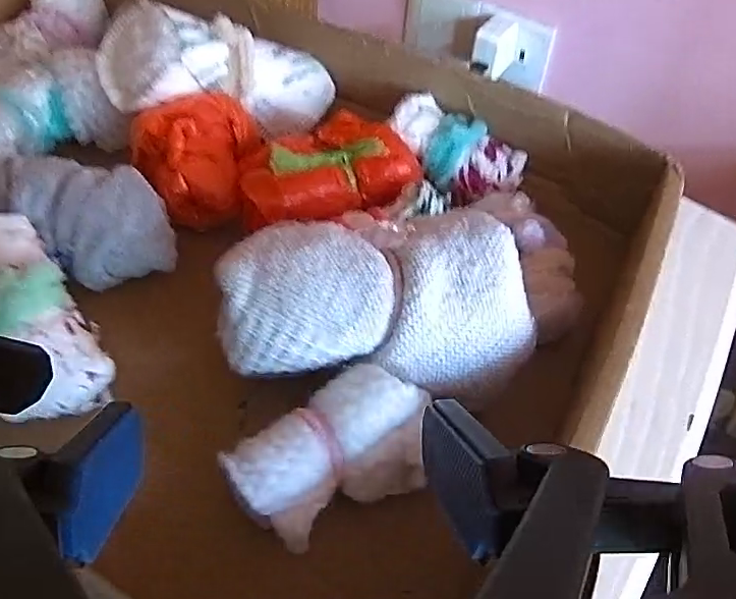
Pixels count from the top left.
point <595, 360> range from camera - 8.4 inches
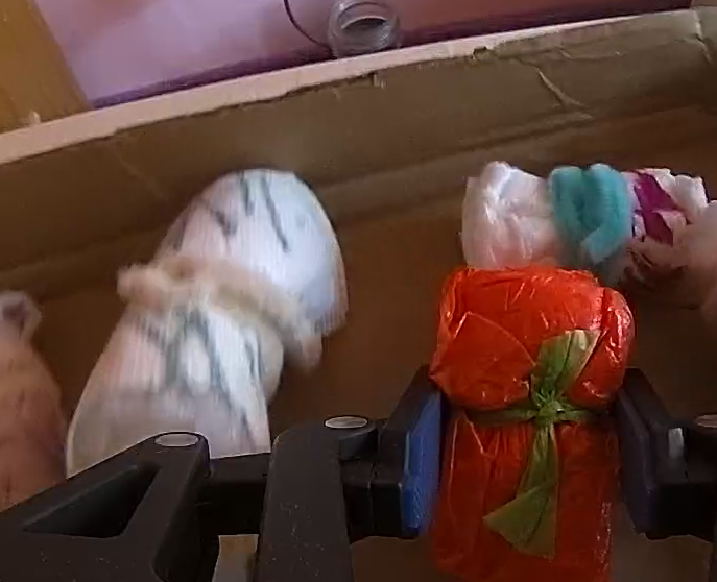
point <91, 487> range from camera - 3.5 inches
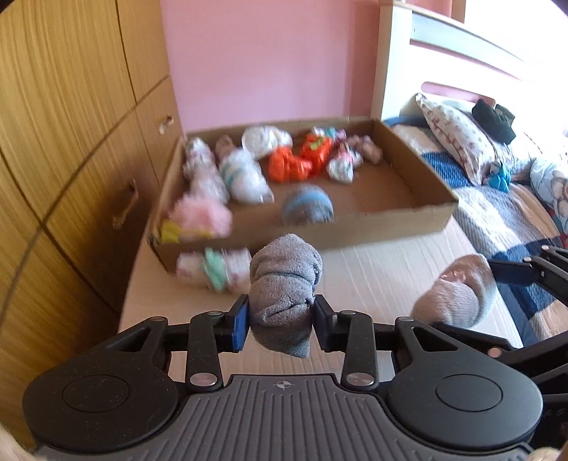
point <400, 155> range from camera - 12.9 inches
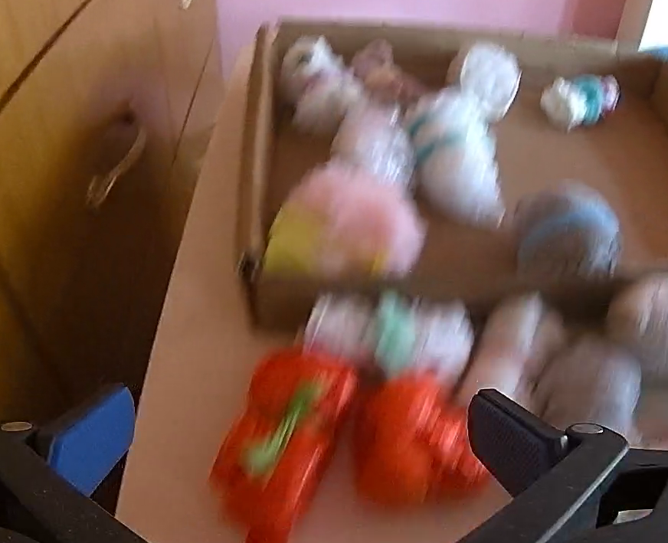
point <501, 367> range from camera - 8.3 inches
